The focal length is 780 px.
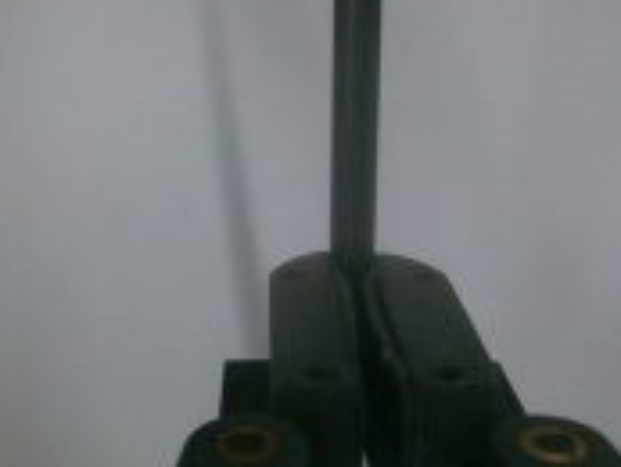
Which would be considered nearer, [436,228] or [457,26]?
[436,228]

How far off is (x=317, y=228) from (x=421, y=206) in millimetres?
25

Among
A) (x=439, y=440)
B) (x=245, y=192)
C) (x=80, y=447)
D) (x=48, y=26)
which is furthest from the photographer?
(x=48, y=26)

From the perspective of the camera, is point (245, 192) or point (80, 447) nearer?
point (80, 447)

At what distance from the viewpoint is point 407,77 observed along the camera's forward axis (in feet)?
0.644

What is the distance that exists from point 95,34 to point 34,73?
19 millimetres

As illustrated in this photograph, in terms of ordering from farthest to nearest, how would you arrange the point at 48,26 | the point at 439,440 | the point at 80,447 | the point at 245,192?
1. the point at 48,26
2. the point at 245,192
3. the point at 80,447
4. the point at 439,440

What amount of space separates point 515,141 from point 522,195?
14mm

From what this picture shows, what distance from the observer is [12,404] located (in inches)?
6.65

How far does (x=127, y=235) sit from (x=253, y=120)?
0.042m

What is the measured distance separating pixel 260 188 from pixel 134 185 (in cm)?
3.1

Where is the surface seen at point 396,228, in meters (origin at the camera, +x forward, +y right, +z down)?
(0.181, 0.020, -0.001)

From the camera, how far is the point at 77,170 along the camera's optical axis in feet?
0.624

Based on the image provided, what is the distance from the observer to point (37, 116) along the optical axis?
0.645 feet

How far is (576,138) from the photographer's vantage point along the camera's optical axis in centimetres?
18.8

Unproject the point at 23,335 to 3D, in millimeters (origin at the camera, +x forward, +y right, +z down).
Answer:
(175, -66, 23)

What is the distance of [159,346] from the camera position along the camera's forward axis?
173 mm

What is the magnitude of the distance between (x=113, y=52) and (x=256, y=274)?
0.239 feet

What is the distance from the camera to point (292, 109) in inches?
7.64

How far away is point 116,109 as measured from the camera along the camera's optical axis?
0.196 meters

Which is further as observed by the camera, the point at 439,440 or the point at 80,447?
the point at 80,447

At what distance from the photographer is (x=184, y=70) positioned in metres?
0.200

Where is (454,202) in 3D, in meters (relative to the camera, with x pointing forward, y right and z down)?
(0.183, 0.033, -0.007)
